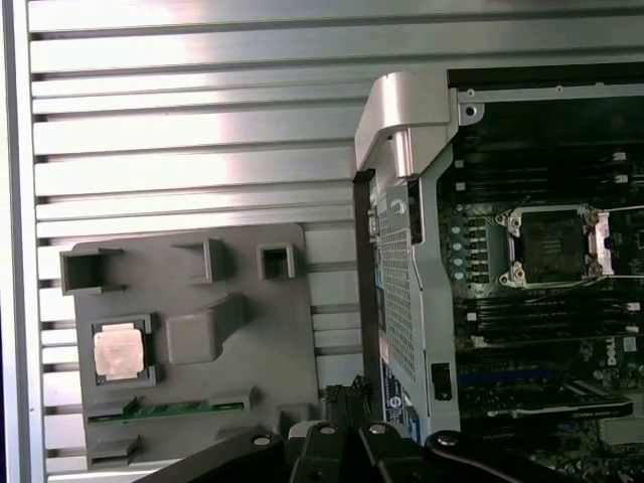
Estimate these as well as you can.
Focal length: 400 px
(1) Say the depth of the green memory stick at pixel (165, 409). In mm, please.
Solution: 358 millimetres.
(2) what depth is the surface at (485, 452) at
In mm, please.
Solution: 105 millimetres.
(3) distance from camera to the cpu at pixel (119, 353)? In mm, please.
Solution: 353 millimetres.
